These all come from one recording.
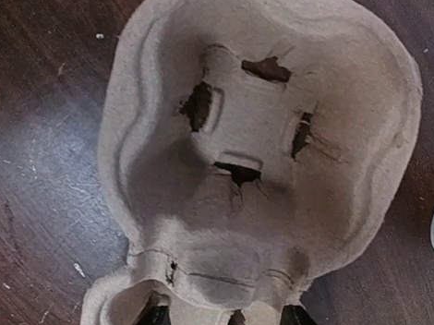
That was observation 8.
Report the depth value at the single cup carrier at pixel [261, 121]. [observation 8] Around 5.4 inches
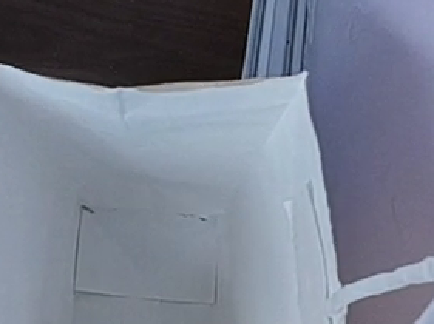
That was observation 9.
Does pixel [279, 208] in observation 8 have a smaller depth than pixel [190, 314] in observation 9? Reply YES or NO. YES
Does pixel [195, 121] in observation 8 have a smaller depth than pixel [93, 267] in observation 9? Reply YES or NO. YES
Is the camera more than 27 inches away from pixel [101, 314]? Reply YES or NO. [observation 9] NO
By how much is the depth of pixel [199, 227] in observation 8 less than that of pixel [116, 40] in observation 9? 13.3 inches
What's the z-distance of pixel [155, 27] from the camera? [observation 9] Around 18.1 inches
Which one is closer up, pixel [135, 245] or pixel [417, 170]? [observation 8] Pixel [135, 245]
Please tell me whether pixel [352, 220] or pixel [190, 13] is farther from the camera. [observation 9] Pixel [190, 13]
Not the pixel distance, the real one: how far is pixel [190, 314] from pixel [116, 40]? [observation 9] Around 9.6 inches
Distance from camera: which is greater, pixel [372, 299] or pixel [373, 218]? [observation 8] Pixel [372, 299]
